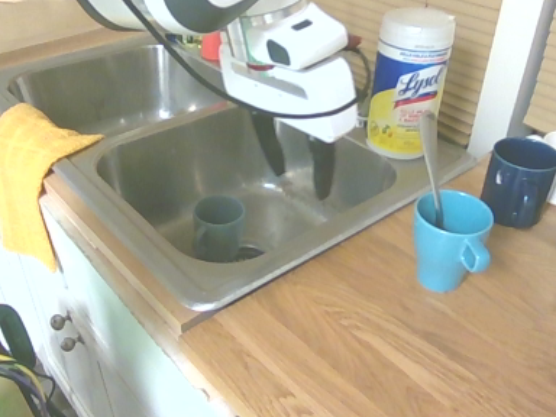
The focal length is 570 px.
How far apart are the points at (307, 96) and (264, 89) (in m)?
0.075
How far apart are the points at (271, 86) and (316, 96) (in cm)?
8.4
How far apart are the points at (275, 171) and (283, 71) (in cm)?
18.6
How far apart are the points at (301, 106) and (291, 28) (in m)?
0.077
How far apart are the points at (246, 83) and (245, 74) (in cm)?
1.0
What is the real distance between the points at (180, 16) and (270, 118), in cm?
23.6
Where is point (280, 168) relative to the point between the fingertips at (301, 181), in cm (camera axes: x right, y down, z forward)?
-2.5, -1.8, 2.6
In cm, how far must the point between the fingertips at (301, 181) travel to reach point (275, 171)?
4.1
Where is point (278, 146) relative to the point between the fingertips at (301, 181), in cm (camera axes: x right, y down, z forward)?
-2.8, -4.3, 1.1
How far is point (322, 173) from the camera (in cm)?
62.5
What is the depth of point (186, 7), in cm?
45.0
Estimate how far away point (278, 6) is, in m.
0.528
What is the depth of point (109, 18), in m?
0.524
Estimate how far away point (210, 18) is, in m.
0.462
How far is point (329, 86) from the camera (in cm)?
52.8
